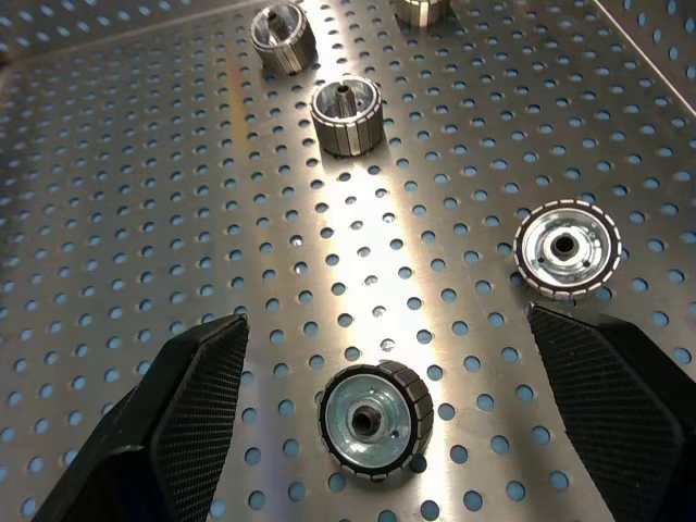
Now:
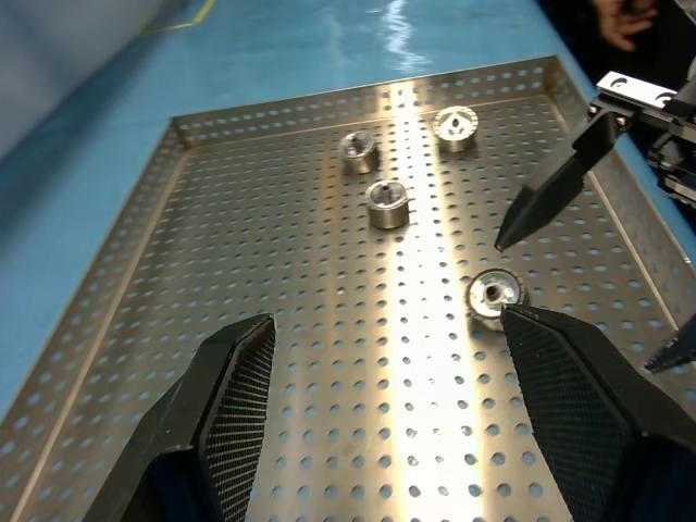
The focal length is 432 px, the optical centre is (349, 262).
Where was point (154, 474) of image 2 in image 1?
on the gripper
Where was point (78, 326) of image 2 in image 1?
out of view
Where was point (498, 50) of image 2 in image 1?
out of view
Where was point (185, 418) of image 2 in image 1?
on the gripper
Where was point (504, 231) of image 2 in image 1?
moved
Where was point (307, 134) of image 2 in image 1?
[194, 22]
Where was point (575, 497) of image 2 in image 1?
on the gripper
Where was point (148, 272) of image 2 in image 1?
out of view
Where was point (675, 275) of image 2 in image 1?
out of view
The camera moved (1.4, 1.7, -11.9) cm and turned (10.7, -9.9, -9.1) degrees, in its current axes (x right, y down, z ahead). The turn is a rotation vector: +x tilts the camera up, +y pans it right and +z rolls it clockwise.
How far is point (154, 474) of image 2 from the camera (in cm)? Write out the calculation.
Match in image 1: it moves with the camera, so can't triangulate
Depth: about 6.1 cm
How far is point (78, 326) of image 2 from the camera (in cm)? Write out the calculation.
Match in image 1: out of view, so can't triangulate
Depth: about 31.4 cm
